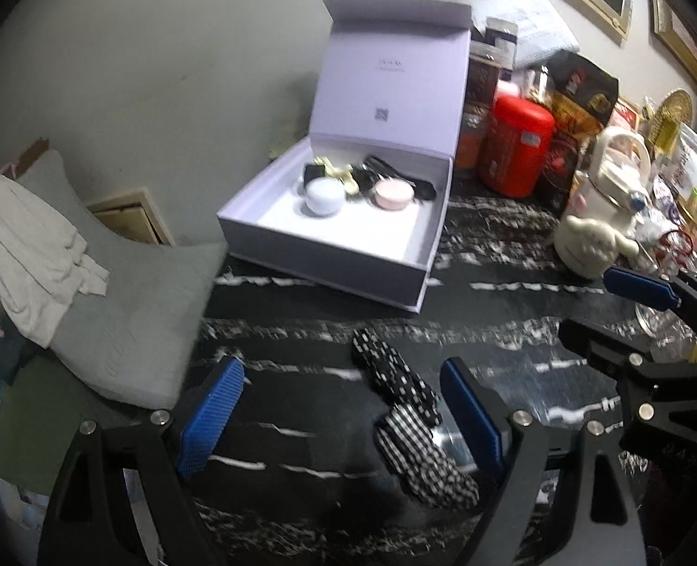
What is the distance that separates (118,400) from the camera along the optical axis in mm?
483

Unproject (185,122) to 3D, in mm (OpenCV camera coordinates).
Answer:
(-384, -381, 512)

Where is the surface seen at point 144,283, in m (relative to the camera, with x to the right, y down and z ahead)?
(-0.569, 0.003, 0.646)

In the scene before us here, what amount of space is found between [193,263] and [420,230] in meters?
0.64

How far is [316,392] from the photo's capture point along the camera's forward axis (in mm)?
221

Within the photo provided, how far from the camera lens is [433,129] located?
0.35m

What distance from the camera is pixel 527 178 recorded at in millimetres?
362

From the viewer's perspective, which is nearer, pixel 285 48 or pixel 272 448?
pixel 272 448

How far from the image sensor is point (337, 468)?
0.594ft

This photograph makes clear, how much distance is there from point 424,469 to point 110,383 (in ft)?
2.30

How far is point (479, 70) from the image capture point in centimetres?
30.0

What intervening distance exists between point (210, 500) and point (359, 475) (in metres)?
0.12

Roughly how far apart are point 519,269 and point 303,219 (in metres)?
0.28

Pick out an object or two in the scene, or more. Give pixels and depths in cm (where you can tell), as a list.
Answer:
- open lilac box (412, 255)
- lilac round jar (325, 201): 33.6 cm
- white cloth (33, 251)
- white character kettle (602, 217)
- pink round jar (393, 195): 35.1 cm
- red canister (513, 144): 32.8 cm

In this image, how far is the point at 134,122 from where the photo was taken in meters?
0.48

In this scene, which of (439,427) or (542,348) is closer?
(439,427)

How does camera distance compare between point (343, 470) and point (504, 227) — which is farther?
point (504, 227)

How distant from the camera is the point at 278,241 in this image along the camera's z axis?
10.62 inches
